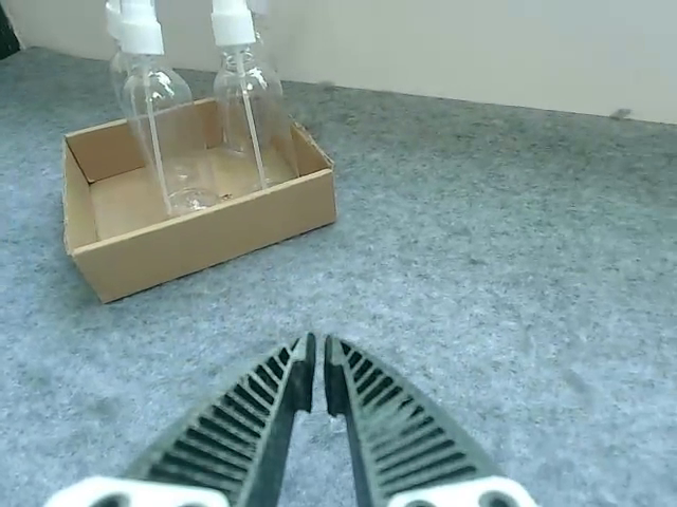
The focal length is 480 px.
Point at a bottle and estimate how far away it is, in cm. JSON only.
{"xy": [159, 106], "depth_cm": 28.4}
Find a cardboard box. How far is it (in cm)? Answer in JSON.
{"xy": [121, 240], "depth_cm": 25.3}
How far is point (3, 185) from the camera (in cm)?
38.4
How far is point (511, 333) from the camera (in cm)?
24.1
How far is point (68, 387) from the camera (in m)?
0.236
